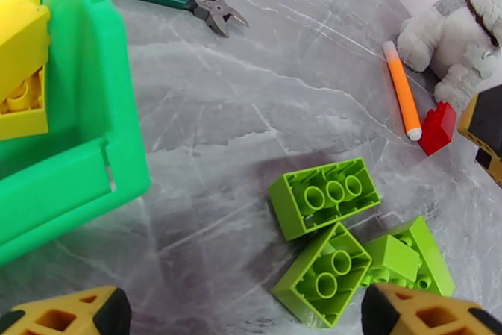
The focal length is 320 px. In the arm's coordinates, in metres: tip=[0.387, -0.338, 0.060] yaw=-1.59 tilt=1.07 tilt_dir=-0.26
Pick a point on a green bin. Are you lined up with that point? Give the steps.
Green bin: at (46, 183)
Spot straight below the gripper: (207, 307)
Offset right in the picture: about -0.073 m
Offset up in the picture: about 0.032 m
Picture right, in the arm's axes = (cos(yaw), sin(yaw)) = (cos(-1.59), sin(-1.59)) = (-0.019, -1.000)
Picture up, in the arm's axes = (-sin(yaw), cos(yaw)) = (1.000, -0.019)
Move = offset right * picture right + offset up * picture up = -0.073 * (-0.019, -1.000) + 0.032 * (1.000, -0.019) = (0.033, 0.072) m
Goal = tip + move = (0.387, -0.338) + (0.033, 0.072) = (0.420, -0.266) m
Length of the move = sqrt(0.033^2 + 0.072^2) = 0.079 m
Lined up (within 0.02 m)? 0.079 >= 0.02, so no
